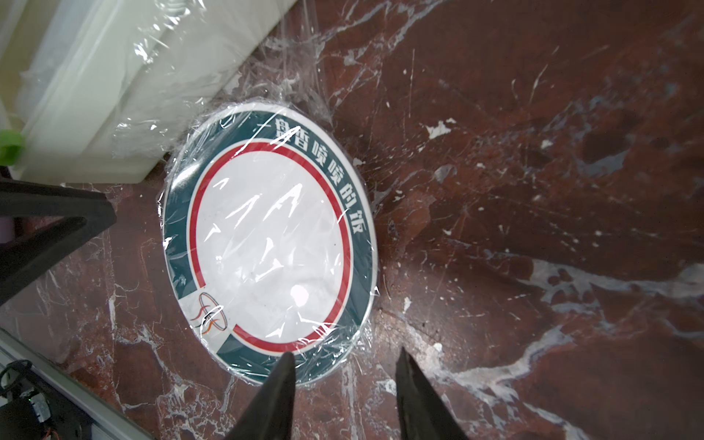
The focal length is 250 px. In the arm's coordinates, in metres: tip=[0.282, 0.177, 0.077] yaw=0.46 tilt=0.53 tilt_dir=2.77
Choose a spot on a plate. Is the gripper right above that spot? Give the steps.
Plate: pixel (270, 239)
Going straight down, the gripper lands at: (386, 296)
Error right in the picture ≈ -0.086 m
Error up in the picture ≈ 0.031 m
Picture right, in the arm's axes = (cos(yaw), sin(yaw)) = (cos(0.46), sin(0.46)) = (0.896, 0.444)
Picture up, in the arm's axes = (-sin(yaw), cos(yaw)) = (-0.444, 0.896)
Move = error right × picture right + error up × picture up = -0.086 × (0.896, 0.444) + 0.031 × (-0.444, 0.896) = (-0.091, -0.010) m
Target = tip + move = (0.282, 0.177) + (-0.091, -0.010) = (0.191, 0.167) m
Length of the move = √((-0.091)² + (-0.010)²) = 0.092 m
Lined up (within 0.02 m)? 0.092 ≥ 0.02, so no
